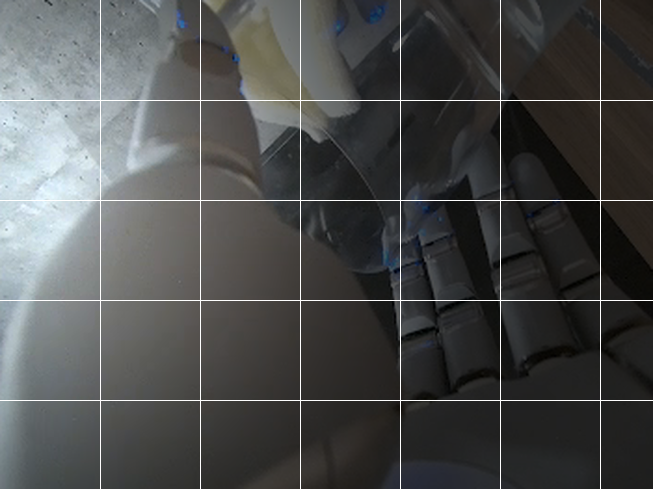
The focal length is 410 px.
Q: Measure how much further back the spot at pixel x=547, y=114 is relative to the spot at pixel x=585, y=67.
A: My estimate is 156 millimetres.
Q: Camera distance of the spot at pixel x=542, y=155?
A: About 525 millimetres.
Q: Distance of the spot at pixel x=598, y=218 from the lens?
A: Around 453 millimetres.
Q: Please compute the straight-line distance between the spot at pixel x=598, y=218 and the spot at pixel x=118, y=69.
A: Around 911 millimetres.
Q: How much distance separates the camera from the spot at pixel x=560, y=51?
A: I'd say 359 millimetres.
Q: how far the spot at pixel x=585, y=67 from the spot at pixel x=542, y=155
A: approx 212 millimetres
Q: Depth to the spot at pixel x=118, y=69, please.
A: Approximately 942 millimetres.
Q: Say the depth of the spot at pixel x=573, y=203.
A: Around 480 millimetres.
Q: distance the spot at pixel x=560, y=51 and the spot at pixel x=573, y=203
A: About 193 millimetres.
